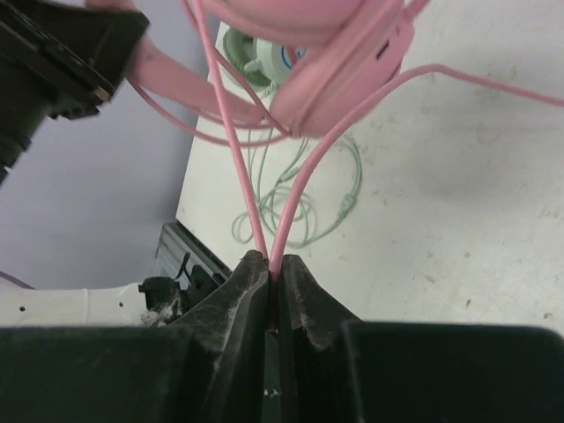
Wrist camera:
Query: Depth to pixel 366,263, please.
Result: About 17.4 in
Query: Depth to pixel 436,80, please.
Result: About 15.4 in
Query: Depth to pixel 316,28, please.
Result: About 7.7 in
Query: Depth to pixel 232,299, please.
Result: About 3.7 in
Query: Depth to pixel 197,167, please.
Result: About 31.2 in
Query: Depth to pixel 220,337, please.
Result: About 2.7 in
